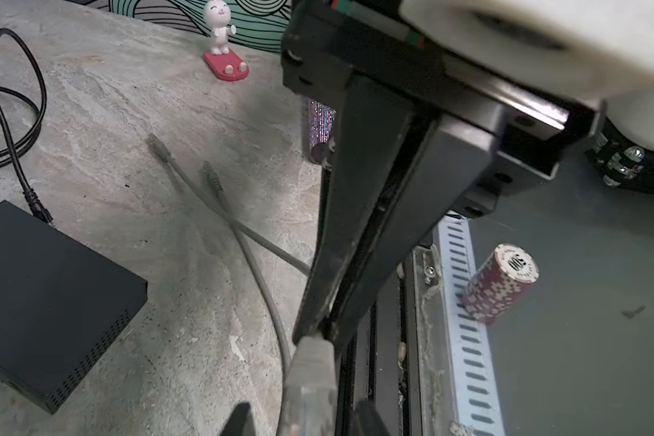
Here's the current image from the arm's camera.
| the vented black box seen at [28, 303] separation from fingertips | 29.7 centimetres. |
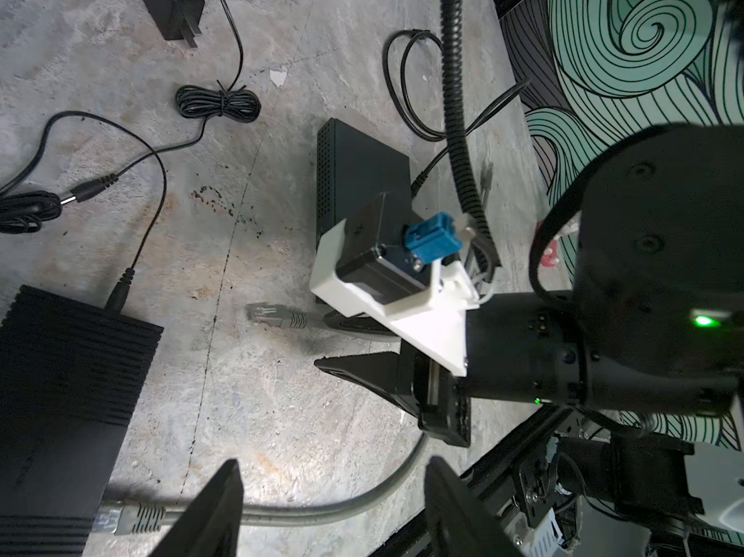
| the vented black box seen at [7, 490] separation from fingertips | 15.1 centimetres. |
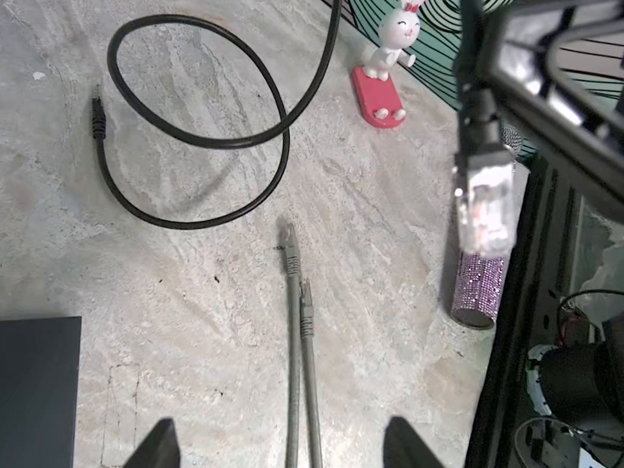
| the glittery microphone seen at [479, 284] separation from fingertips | 31.9 centimetres. |
